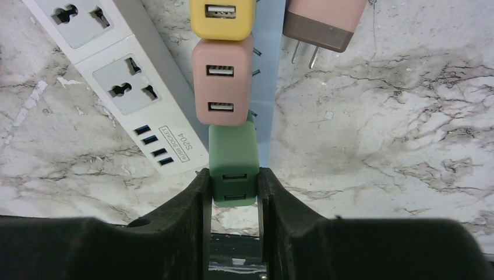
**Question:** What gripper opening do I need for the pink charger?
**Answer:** It measures about 0.026 metres.

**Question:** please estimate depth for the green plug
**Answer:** 0.129 metres, roughly.

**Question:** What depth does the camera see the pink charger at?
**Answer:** Its depth is about 0.109 metres.

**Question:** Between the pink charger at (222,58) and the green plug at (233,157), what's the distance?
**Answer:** 0.049 metres or so.

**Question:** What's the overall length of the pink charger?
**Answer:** Maybe 0.040 metres.

